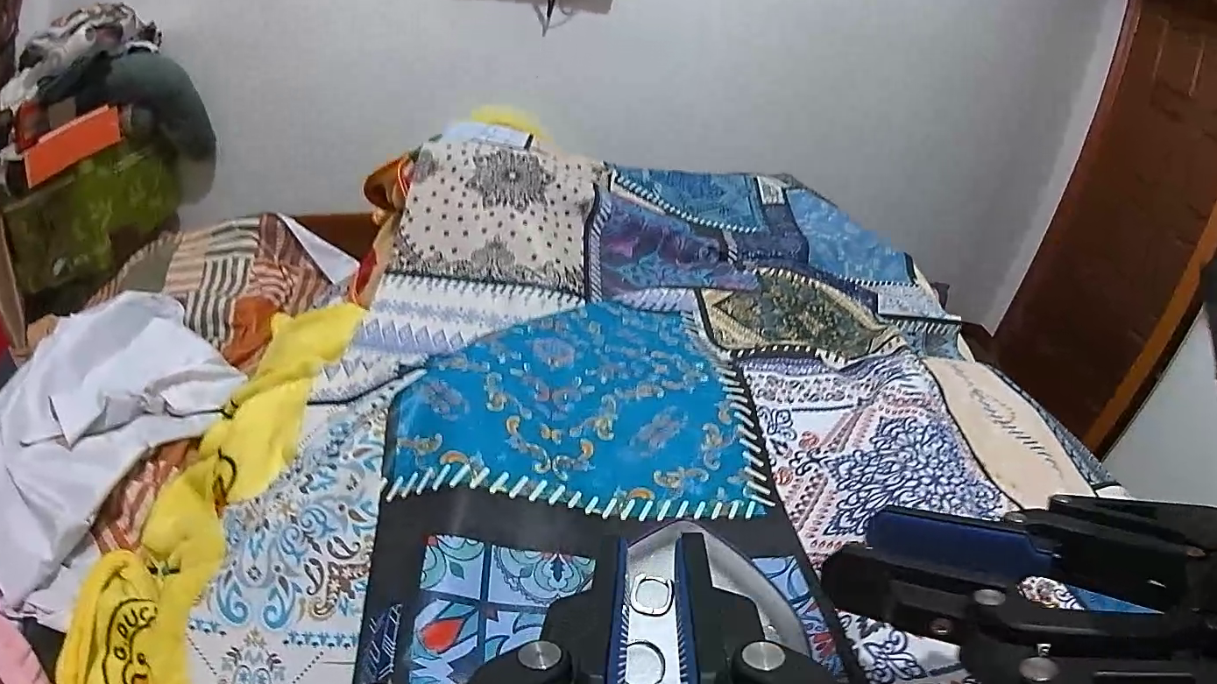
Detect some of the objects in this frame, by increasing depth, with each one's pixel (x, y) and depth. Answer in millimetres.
orange cloth: [386, 187]; 620 mm
orange cloth: [251, 314]; 649 mm
striped cloth: [229, 279]; 665 mm
yellow cloth: [511, 117]; 1250 mm

